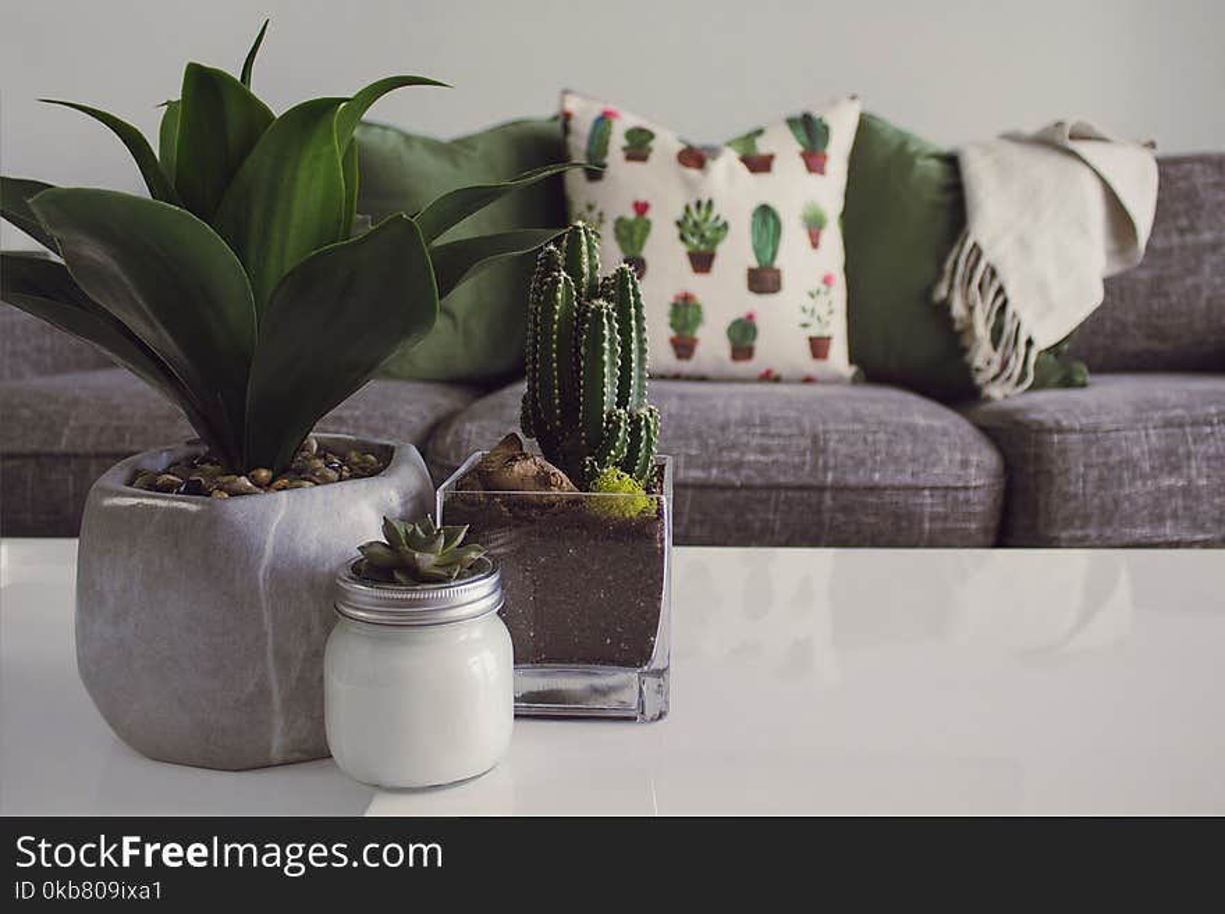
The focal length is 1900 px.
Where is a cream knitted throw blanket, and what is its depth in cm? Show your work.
Position in the image: (1041, 241)
Endpoints: (972, 372), (1100, 132)
Span in pixels = sqrt((1100 - 972)^2 + (372 - 132)^2) = 272 px
Real span ≈ 35.7 cm
Depth = focal length * real span / span in pixels = 1900 * 35.7 / 272 = 249.4 cm
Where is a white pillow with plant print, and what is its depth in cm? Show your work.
Position in the image: (724, 238)
Endpoints: (565, 93), (852, 369)
Span in pixels = sqrt((852 - 565)^2 + (369 - 93)^2) = 398 px
Real span ≈ 52.2 cm
Depth = focal length * real span / span in pixels = 1900 * 52.2 / 398 = 249.2 cm
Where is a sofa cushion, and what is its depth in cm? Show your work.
Position in the image: (795, 463)
Endpoints: (440, 430), (1000, 484)
Span in pixels = sqrt((1000 - 440)^2 + (484 - 430)^2) = 563 px
Real span ≈ 63.8 cm
Depth = focal length * real span / span in pixels = 1900 * 63.8 / 563 = 215.3 cm
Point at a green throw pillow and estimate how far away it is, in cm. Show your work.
Position in the image: (909, 266)
Endpoints: (865, 113), (954, 397)
Span in pixels = sqrt((954 - 865)^2 + (397 - 113)^2) = 298 px
Real span ≈ 40.0 cm
Depth = focal length * real span / span in pixels = 1900 * 40.0 / 298 = 255.0 cm
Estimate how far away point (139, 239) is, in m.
1.240
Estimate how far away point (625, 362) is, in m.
1.421
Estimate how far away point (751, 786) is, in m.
1.320
